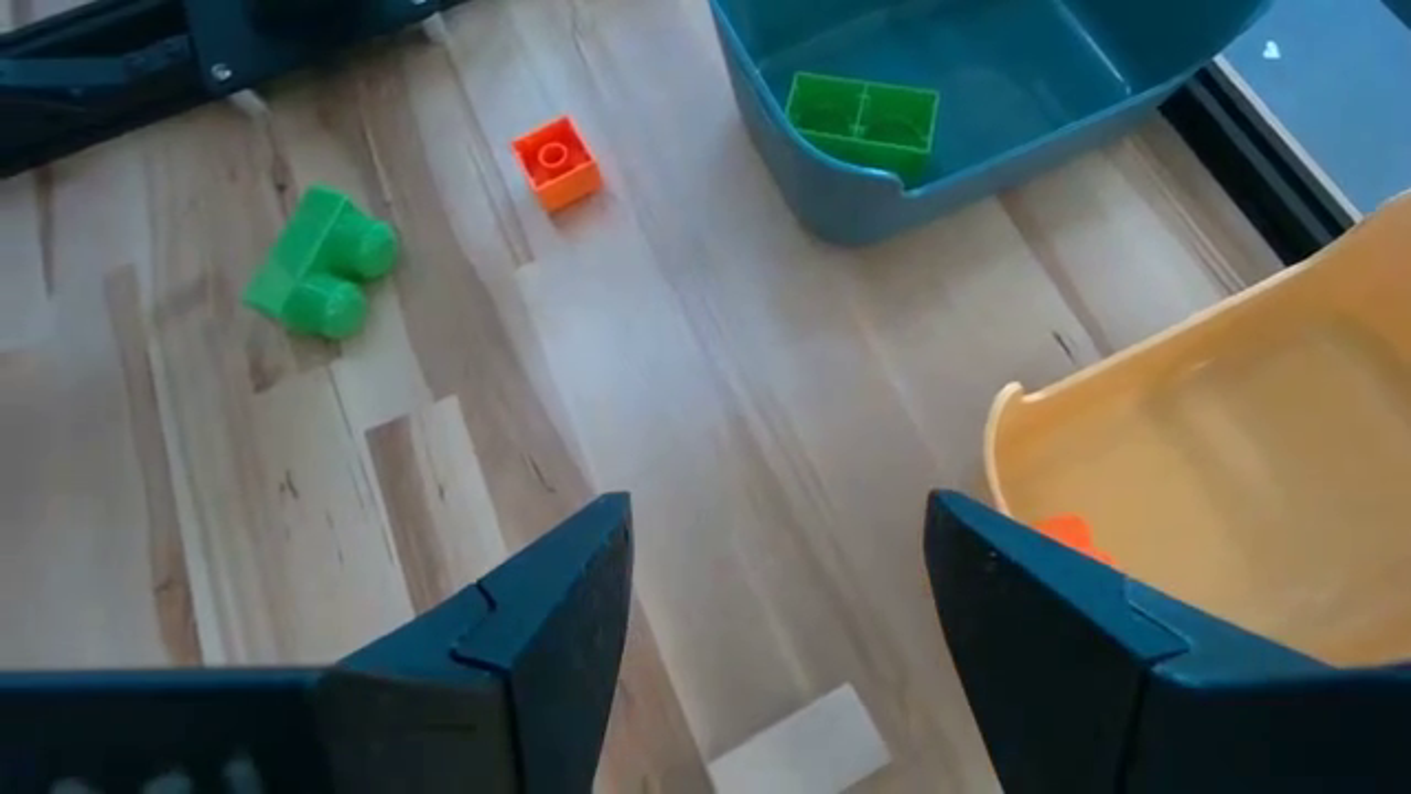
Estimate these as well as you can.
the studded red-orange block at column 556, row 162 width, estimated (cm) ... 3.2
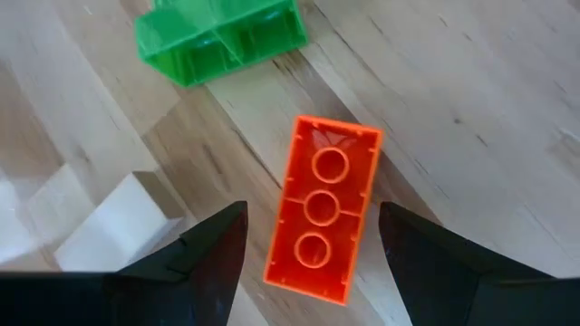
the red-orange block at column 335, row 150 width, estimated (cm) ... 3.1
